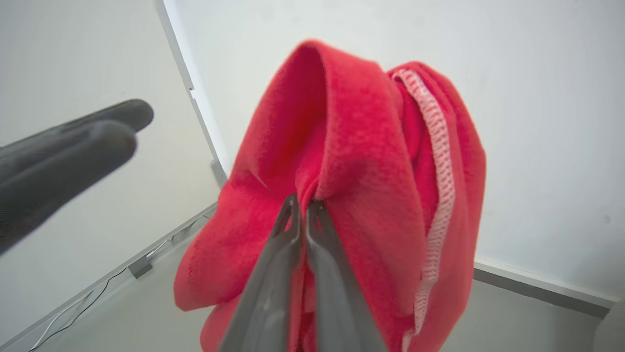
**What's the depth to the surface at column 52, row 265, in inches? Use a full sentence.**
The distance between the lens and the surface at column 52, row 265 is 24.8 in.

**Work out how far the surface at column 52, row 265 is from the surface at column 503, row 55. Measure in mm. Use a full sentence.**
The distance from the surface at column 52, row 265 to the surface at column 503, row 55 is 1145 mm.

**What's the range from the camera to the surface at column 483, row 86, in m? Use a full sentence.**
The depth of the surface at column 483, row 86 is 0.394 m.

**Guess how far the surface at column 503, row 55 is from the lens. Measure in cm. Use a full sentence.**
The surface at column 503, row 55 is at a depth of 36.1 cm.

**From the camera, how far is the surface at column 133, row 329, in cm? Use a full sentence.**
From the lens, the surface at column 133, row 329 is about 58.2 cm away.

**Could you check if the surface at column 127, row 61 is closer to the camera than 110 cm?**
Yes.

